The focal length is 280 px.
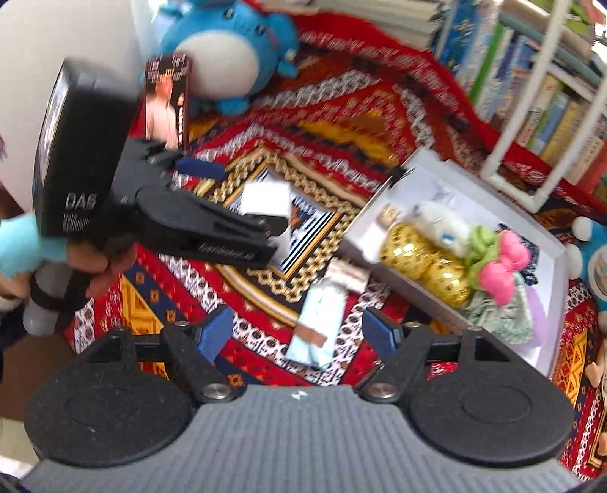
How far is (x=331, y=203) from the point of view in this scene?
347mm

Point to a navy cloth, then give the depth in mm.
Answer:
(531, 243), 300 mm

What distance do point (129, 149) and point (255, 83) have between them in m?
0.31

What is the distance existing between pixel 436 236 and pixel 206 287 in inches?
9.74

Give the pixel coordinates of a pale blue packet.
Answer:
(323, 319)

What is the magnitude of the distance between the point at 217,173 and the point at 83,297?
0.509ft

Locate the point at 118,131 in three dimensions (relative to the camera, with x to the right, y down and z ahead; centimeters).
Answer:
(-7.4, -4.5, 9.1)

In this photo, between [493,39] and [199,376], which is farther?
[493,39]

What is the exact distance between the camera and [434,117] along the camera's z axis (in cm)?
38.5

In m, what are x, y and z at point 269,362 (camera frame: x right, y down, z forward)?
(-0.029, 0.112, 0.247)

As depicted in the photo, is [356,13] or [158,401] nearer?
[158,401]

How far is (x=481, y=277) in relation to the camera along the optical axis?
8.96 inches

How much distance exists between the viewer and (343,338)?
0.854 feet

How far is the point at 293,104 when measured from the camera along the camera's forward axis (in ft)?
1.53

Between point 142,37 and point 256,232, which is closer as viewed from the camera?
point 256,232

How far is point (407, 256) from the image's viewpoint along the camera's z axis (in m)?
0.26

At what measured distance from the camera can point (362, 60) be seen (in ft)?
1.19

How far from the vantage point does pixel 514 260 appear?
0.699ft

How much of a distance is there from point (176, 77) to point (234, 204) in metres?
0.22
